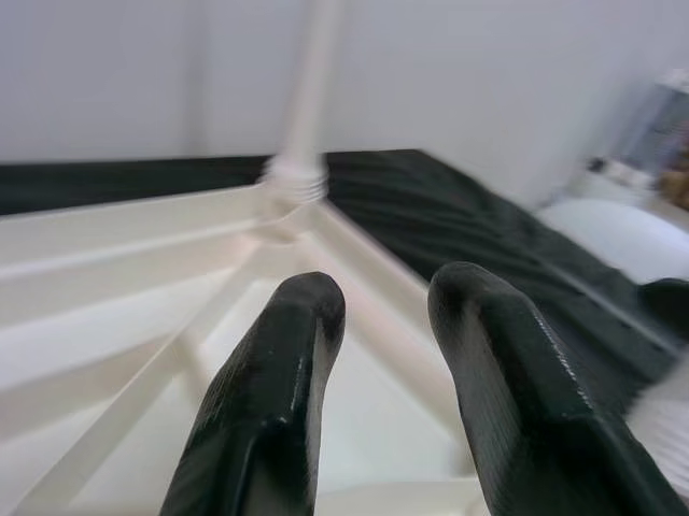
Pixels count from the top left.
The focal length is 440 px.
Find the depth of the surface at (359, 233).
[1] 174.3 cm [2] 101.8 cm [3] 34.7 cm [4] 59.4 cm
[3]

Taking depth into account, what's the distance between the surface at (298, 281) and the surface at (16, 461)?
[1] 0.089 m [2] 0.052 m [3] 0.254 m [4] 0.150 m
[4]

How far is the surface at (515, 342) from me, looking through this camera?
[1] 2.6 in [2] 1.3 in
[1]

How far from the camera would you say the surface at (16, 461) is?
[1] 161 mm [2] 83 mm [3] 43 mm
[1]

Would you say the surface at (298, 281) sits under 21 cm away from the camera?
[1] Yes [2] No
[1]

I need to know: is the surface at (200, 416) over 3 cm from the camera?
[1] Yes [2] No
[1]

